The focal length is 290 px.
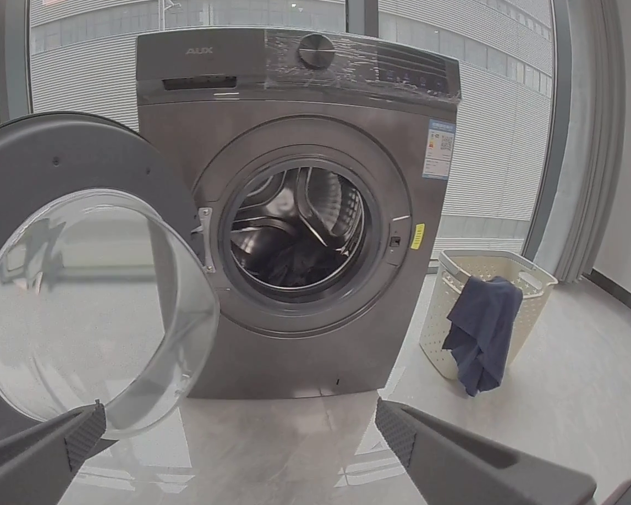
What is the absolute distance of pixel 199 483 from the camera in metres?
0.465

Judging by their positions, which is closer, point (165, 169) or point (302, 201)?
point (165, 169)

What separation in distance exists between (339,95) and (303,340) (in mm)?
500

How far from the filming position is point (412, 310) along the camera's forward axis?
2.261 feet

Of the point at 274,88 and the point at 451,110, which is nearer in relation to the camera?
the point at 274,88

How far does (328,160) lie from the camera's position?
1.647 ft

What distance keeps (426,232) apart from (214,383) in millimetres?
606

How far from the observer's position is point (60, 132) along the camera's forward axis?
182mm

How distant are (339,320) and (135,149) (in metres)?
0.532

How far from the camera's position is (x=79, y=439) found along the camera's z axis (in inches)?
2.36

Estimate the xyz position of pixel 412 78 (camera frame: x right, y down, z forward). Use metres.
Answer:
(0.185, -0.302, 0.468)

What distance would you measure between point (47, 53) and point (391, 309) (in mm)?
1619

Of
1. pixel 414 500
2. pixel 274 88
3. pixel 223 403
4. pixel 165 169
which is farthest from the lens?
pixel 223 403

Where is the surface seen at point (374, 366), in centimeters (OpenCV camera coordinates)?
(16.6, 29.5, 74.1)

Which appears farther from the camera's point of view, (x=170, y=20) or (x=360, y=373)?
(x=170, y=20)

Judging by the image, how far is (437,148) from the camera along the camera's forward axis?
540 millimetres

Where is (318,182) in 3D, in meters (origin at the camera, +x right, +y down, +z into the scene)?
(0.011, -0.192, 0.794)

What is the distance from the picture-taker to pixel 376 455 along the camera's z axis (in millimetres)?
613

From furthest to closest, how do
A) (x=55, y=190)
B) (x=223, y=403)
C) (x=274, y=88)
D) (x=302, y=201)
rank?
(x=302, y=201)
(x=223, y=403)
(x=274, y=88)
(x=55, y=190)

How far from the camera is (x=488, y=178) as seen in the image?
1607mm

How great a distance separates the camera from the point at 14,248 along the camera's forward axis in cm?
15.5

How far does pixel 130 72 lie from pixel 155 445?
133.6 cm

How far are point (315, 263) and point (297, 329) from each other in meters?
0.172
